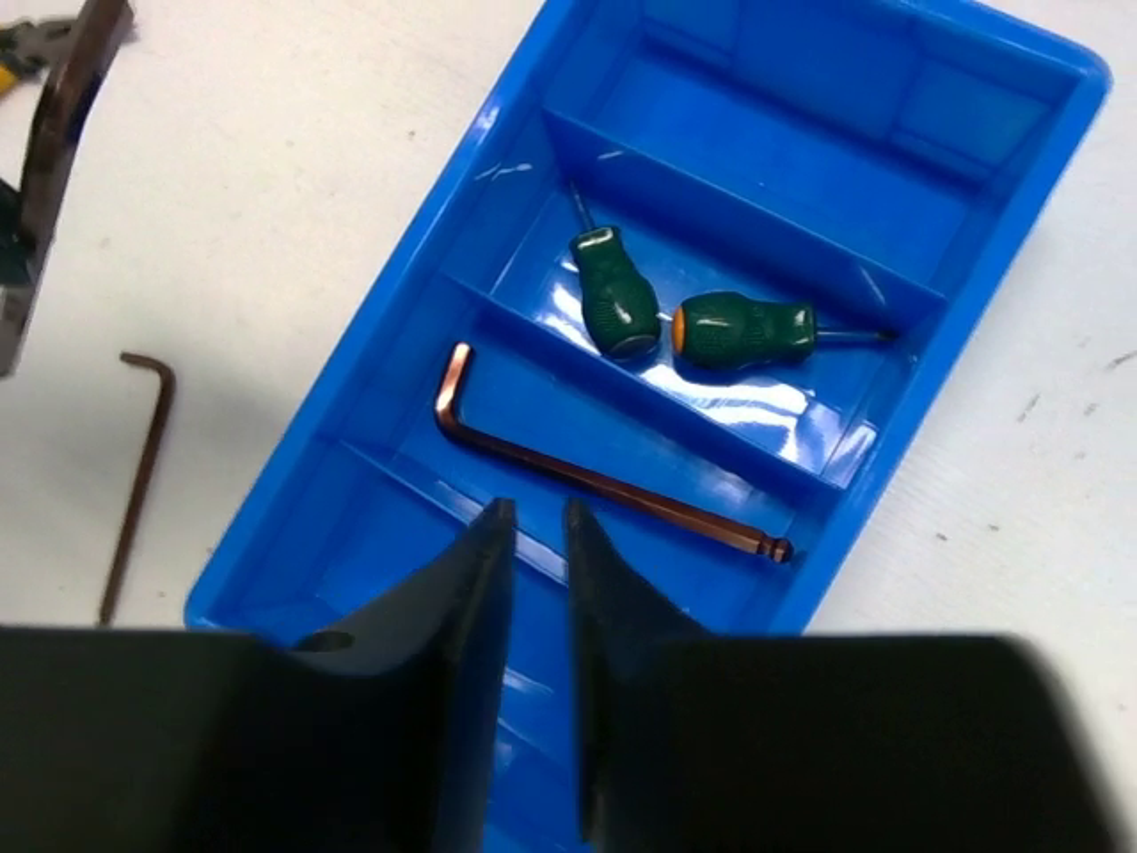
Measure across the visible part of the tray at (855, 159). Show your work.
Physical span ≈ 19.5 cm
Edge pixels: (411, 225), (875, 502)
Span in the image = √((875 − 411)² + (502 − 225)²) = 540 px
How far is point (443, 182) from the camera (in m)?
0.267
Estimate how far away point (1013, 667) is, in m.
0.033
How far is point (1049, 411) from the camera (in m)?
0.301
